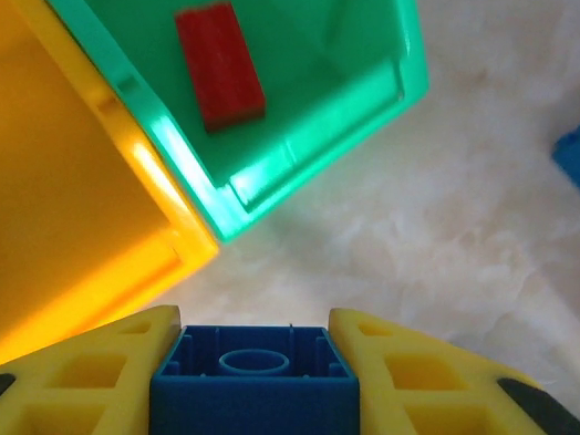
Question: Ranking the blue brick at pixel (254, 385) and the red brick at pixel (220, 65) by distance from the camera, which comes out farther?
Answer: The red brick

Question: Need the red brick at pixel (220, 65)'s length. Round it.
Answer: 6 centimeters

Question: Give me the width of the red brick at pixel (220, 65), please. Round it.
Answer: 3 centimeters

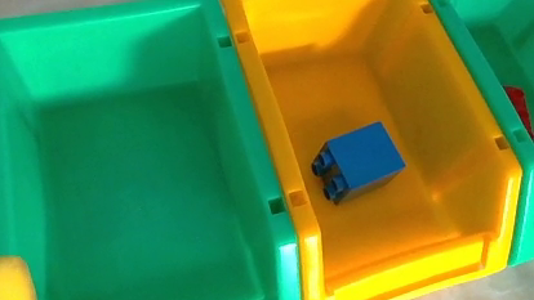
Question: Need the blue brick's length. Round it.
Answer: 5 centimeters

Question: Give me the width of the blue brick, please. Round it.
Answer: 3 centimeters

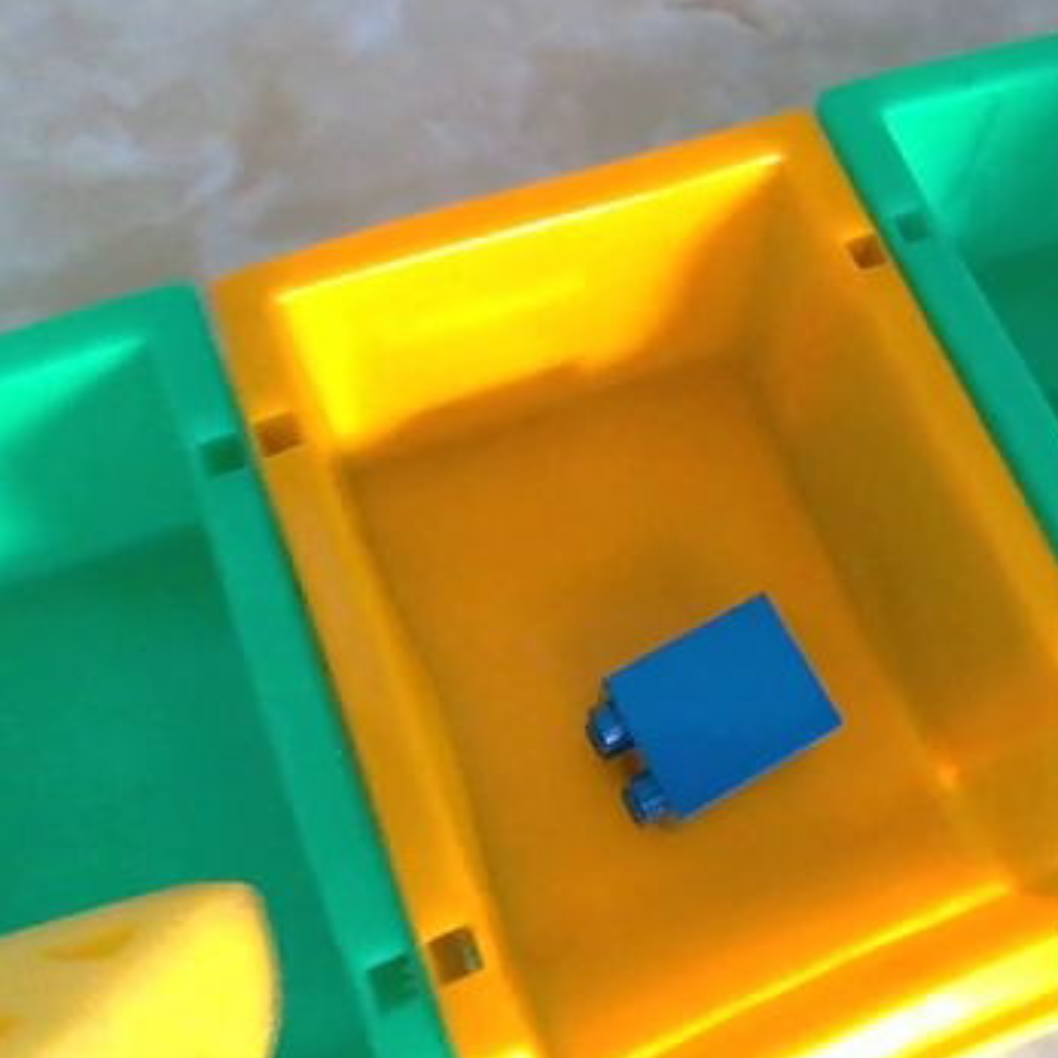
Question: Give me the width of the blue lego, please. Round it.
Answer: 4 centimeters

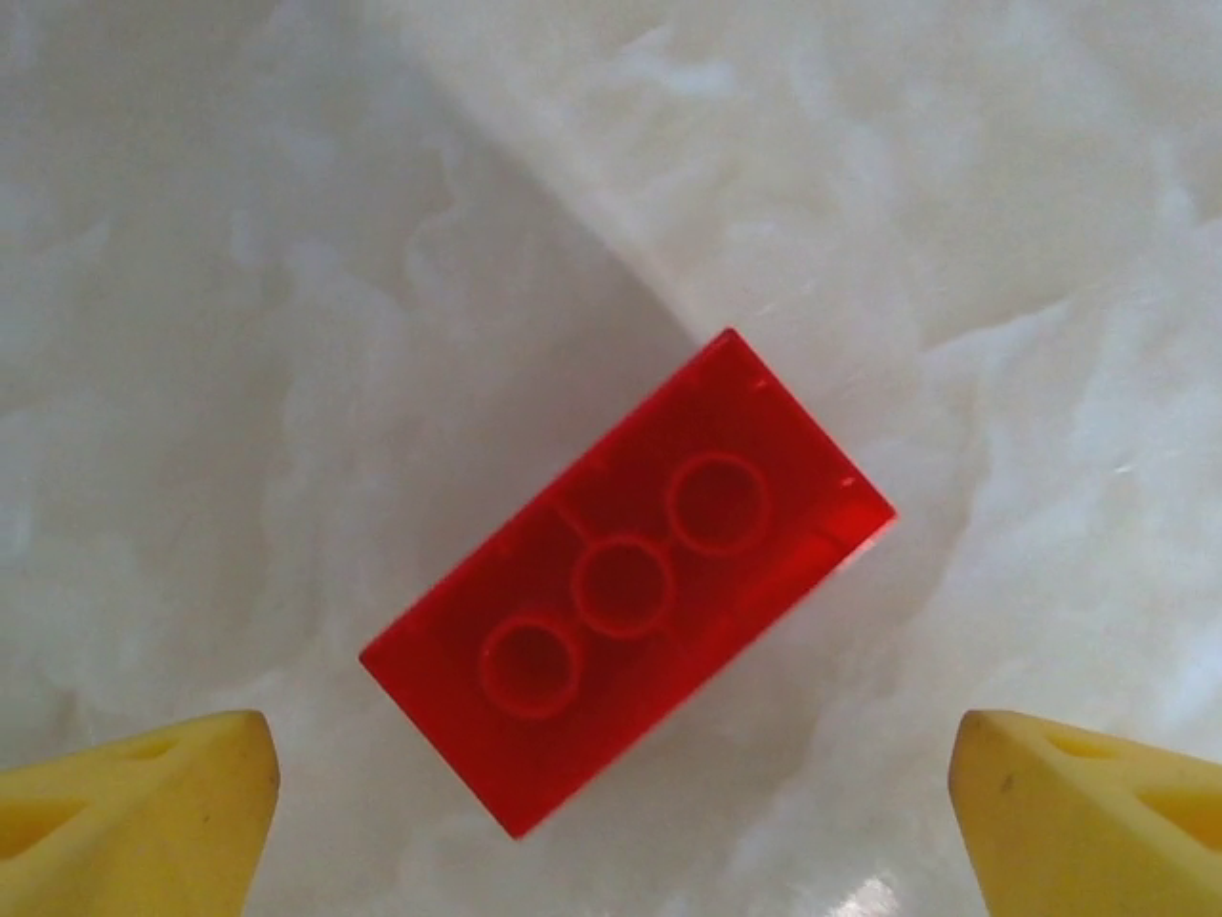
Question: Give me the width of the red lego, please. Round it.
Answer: 3 centimeters

